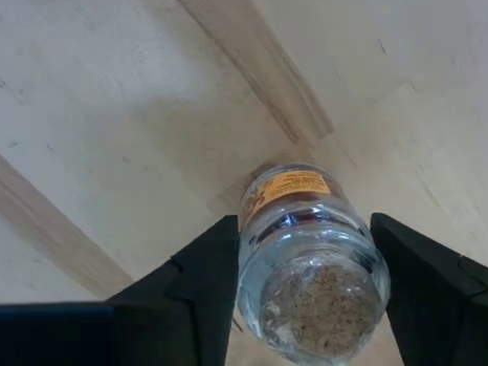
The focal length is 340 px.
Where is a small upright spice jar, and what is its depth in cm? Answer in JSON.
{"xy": [312, 271], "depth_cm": 7.5}
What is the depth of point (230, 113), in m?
0.12
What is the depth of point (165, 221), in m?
0.13
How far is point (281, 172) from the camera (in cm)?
12.0
